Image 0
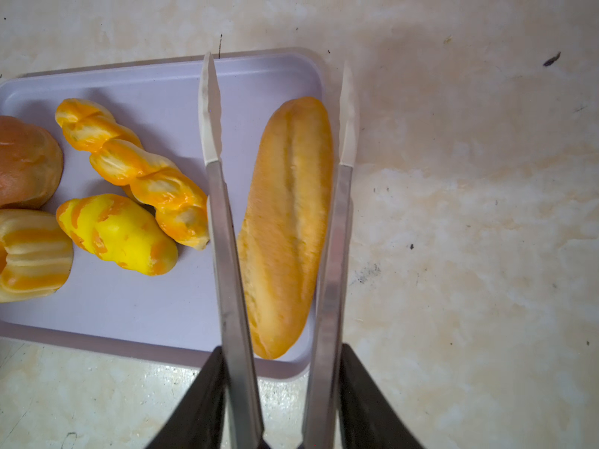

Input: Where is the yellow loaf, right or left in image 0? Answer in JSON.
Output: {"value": "left"}
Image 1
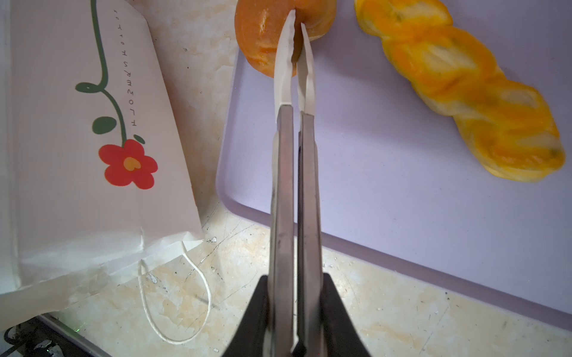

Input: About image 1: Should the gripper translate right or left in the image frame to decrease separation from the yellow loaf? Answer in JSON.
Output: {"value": "right"}
